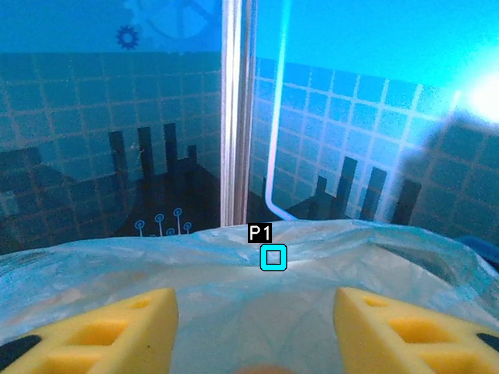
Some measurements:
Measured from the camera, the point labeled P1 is 22.1 cm away.
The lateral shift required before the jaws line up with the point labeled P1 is 1.4 cm to the right.
